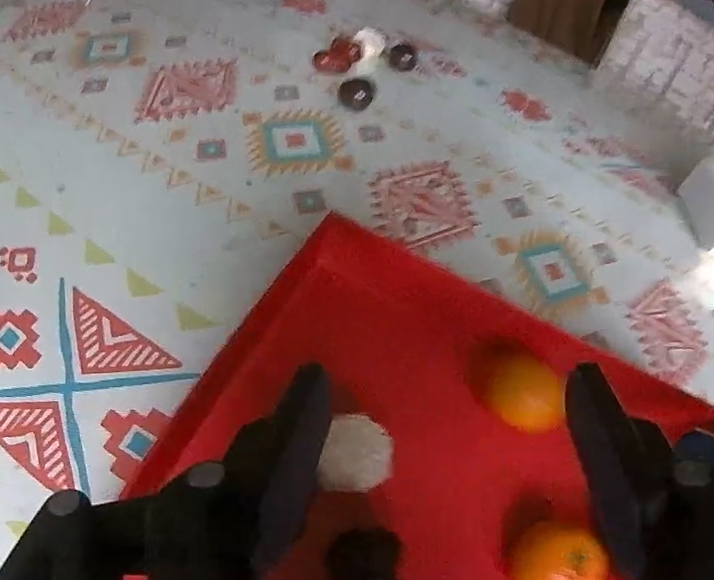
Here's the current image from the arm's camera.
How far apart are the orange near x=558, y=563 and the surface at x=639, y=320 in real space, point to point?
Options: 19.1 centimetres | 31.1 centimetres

19.1 centimetres

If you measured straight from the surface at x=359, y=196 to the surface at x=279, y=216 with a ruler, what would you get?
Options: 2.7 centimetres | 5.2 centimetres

5.2 centimetres

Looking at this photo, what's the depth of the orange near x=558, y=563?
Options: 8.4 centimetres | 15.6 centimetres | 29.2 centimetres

15.6 centimetres

